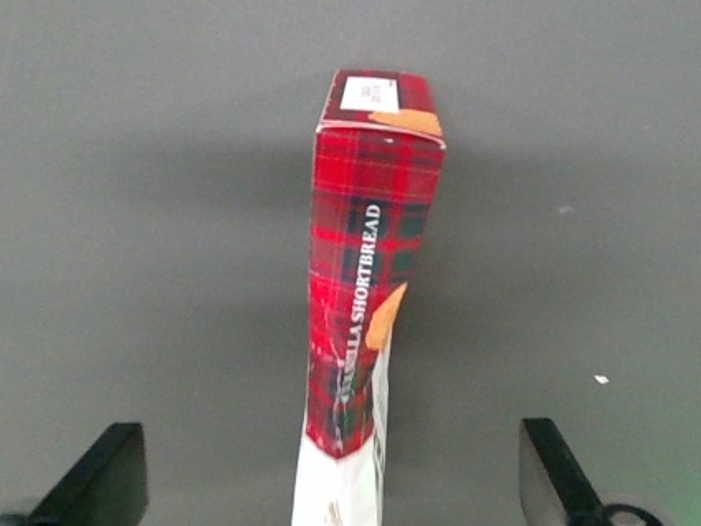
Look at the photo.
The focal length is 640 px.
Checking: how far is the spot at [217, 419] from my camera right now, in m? About 0.381 m.
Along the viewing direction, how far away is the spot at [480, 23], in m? It's 0.281 m away.
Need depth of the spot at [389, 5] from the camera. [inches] Approximately 10.9 in.
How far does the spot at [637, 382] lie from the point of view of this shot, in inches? 14.5 in, roughly.
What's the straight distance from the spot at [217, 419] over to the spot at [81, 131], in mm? The distance is about 178 mm.
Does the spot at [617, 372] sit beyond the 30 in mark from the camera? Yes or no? No.
